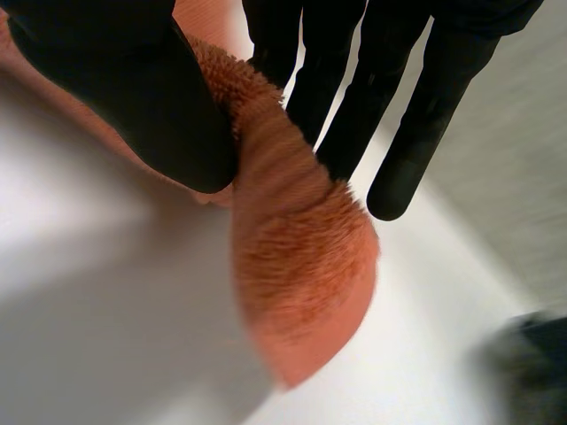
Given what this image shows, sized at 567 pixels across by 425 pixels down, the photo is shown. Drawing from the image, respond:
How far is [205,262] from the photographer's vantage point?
0.606 ft

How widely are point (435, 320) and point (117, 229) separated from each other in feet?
0.915

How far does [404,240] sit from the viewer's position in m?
0.397

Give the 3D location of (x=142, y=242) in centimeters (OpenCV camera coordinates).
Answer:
(-6.6, 1.6, 16.7)

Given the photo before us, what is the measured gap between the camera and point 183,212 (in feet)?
0.640

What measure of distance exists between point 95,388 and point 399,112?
0.633m

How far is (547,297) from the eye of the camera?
0.554 metres

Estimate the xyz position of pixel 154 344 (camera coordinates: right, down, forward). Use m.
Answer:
(-0.051, 0.055, 0.141)

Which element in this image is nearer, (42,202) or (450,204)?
(42,202)

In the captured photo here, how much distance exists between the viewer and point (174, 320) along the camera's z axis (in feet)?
0.501

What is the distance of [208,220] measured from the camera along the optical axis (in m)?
0.203

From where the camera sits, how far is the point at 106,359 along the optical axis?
0.414ft

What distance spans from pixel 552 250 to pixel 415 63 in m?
0.376

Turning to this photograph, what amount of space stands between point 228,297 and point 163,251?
0.040 m

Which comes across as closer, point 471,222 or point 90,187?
point 90,187

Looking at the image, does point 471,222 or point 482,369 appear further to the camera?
point 471,222

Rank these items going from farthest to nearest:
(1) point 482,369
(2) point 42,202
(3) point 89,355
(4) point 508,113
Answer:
(4) point 508,113, (1) point 482,369, (2) point 42,202, (3) point 89,355

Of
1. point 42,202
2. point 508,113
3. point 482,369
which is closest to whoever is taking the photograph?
point 42,202

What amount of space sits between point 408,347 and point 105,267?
0.216m

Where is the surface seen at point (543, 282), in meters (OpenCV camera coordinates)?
(0.422, 0.116, 0.554)

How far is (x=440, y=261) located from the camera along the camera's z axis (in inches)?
17.05

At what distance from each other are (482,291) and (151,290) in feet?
1.529

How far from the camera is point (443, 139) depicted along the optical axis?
1.973 ft
